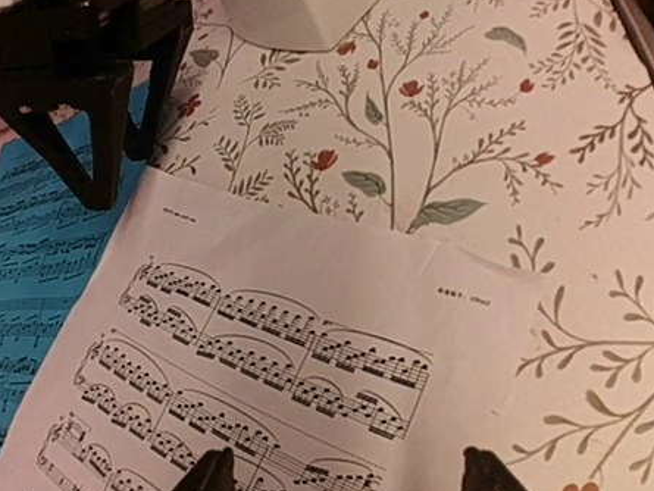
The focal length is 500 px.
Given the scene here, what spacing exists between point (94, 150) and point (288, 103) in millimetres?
110

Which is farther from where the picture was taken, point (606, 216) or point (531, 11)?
point (531, 11)

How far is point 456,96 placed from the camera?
224 millimetres

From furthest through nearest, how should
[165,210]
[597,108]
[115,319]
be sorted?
[165,210] > [115,319] > [597,108]

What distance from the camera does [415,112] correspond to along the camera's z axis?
0.747 ft

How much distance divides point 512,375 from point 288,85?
0.19 meters

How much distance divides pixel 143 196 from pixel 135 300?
6.5cm

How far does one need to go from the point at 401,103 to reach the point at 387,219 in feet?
0.22

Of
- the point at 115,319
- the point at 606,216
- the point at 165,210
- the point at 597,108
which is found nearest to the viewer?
the point at 606,216

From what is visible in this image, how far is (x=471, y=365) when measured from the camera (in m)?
0.16

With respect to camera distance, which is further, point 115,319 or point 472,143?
point 115,319

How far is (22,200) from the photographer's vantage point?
0.33 m

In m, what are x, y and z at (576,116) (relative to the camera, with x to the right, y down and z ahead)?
(0.109, -0.055, 0.195)

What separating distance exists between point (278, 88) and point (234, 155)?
4.8 cm

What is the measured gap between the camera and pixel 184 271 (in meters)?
0.23

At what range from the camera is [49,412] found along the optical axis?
216 mm

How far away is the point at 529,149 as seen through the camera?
19.6 cm

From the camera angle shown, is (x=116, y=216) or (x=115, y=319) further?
(x=116, y=216)

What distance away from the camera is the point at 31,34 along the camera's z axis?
0.15 m

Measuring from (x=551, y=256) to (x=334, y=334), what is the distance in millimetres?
86

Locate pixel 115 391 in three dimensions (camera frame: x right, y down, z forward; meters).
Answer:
(-0.096, 0.067, 0.209)

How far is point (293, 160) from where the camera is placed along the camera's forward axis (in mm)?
240

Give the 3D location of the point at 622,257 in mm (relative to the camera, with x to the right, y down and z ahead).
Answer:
(107, 6, 160)
